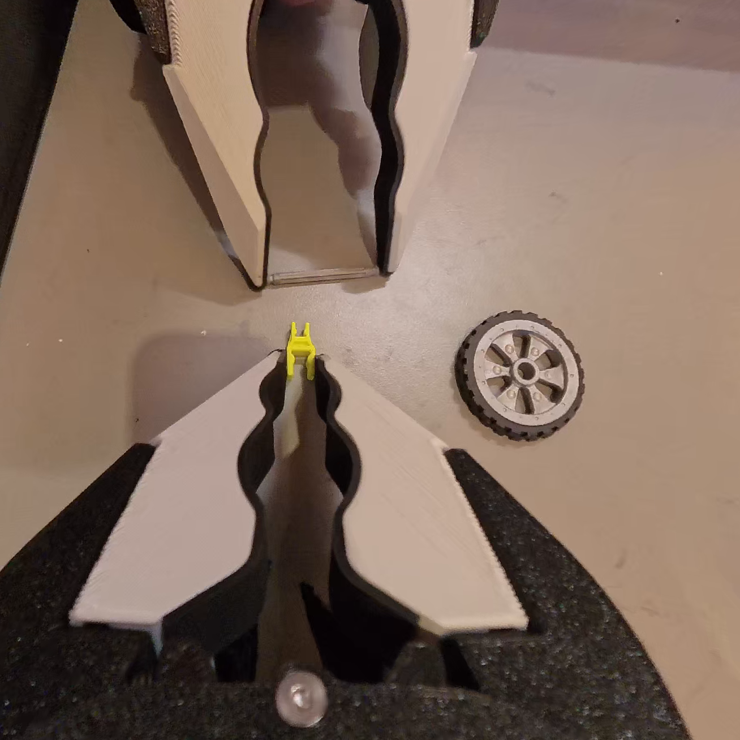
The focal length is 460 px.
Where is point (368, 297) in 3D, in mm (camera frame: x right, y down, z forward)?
(-3, -25, 170)

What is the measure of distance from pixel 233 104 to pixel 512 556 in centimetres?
12.4

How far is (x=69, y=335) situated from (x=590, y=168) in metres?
0.214

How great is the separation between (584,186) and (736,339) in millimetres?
85

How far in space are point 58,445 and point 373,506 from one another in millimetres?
108

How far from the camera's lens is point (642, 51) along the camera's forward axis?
242mm

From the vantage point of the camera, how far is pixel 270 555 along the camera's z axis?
0.135m

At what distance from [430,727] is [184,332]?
0.436 feet

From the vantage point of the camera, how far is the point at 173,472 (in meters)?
0.082

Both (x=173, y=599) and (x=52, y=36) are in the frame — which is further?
(x=52, y=36)

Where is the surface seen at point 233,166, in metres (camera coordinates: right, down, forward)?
(-0.039, -0.056, 0.127)

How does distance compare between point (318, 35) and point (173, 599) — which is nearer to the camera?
point (173, 599)

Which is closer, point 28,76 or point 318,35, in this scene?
point 28,76

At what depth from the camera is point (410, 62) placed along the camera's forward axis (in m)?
0.131

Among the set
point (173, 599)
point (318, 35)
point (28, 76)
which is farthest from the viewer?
point (318, 35)

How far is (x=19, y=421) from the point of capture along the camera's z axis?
0.126 m

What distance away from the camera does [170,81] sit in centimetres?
11.5

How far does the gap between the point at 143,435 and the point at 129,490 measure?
0.214 feet

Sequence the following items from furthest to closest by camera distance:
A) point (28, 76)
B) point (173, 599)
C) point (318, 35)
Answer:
point (318, 35)
point (28, 76)
point (173, 599)

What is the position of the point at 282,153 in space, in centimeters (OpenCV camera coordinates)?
(-3.6, -8.2, 17.9)

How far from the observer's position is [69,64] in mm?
166

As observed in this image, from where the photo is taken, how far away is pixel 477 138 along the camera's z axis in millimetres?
204

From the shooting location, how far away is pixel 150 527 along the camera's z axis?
70 millimetres
